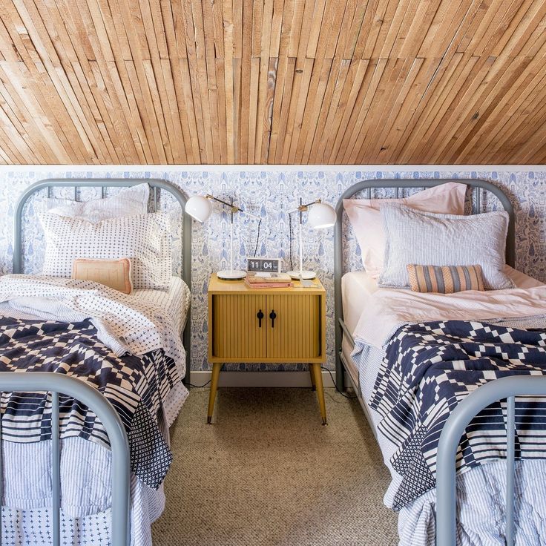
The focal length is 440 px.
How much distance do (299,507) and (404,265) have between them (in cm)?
120

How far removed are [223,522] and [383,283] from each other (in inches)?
50.8

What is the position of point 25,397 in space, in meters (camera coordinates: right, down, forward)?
(-0.61, 0.31, 1.09)

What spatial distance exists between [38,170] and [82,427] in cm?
219

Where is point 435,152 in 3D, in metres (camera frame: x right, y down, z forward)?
(0.96, -0.71, 2.61)

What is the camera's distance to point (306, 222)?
2725 millimetres

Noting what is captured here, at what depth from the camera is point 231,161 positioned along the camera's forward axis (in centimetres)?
266

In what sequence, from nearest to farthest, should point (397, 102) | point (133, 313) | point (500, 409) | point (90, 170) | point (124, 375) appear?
1. point (500, 409)
2. point (124, 375)
3. point (133, 313)
4. point (397, 102)
5. point (90, 170)

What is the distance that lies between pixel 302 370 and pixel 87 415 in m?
1.81

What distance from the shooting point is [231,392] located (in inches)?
104

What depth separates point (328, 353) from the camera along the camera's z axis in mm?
2758

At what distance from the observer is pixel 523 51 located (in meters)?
1.90

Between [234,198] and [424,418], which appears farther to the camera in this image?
[234,198]

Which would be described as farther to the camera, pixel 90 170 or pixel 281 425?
pixel 90 170

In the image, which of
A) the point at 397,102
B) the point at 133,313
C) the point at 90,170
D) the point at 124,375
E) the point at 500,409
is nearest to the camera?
the point at 500,409

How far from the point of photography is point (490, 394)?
91 cm

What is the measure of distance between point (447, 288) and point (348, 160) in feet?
3.36

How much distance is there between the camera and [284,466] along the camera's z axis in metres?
1.88

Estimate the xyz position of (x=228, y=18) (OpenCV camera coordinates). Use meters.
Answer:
(-0.18, -1.00, 1.74)

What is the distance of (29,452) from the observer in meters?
1.03

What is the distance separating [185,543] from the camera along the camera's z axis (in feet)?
4.77

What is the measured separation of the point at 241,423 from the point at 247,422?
0.11 ft
